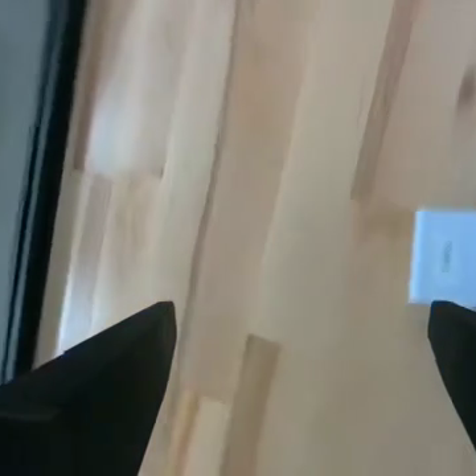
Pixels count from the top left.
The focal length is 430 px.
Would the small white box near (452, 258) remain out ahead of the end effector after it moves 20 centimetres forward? Nope.
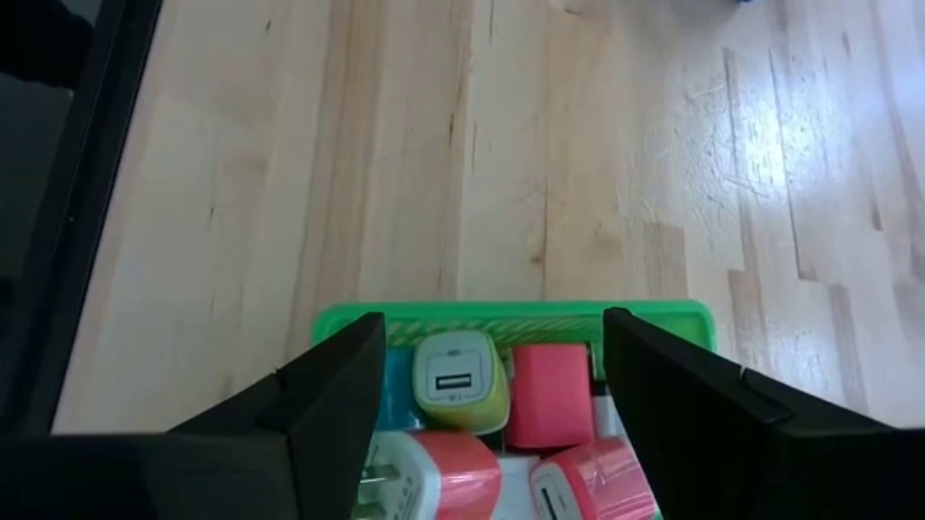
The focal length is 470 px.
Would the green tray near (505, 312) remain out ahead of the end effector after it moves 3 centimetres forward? Yep.
